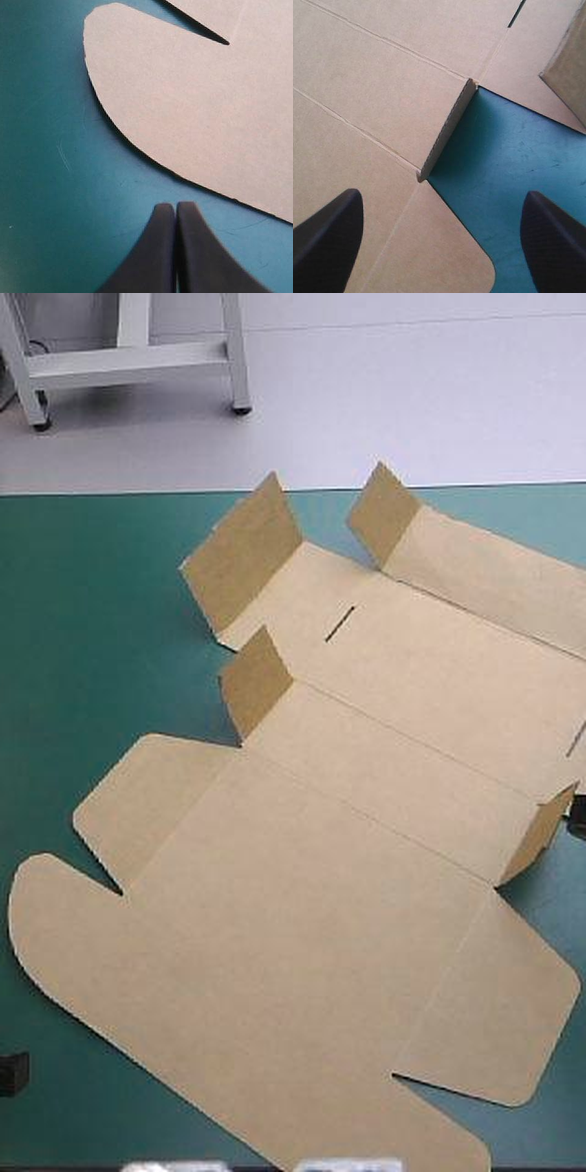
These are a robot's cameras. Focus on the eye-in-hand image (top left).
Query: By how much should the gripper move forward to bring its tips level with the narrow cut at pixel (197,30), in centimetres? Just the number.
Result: 16.2
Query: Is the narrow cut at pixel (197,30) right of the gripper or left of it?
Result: right
